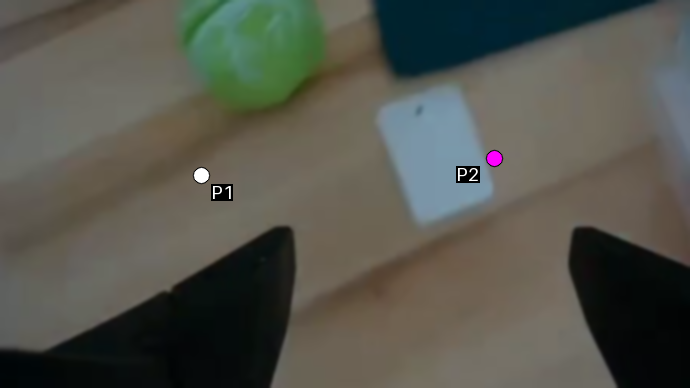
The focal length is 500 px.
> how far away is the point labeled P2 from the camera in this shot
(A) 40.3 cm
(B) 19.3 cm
(B)
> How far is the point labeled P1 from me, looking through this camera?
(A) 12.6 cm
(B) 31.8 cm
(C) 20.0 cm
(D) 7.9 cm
(C)
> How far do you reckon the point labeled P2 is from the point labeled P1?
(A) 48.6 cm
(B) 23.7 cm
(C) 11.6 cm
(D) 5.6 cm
(C)
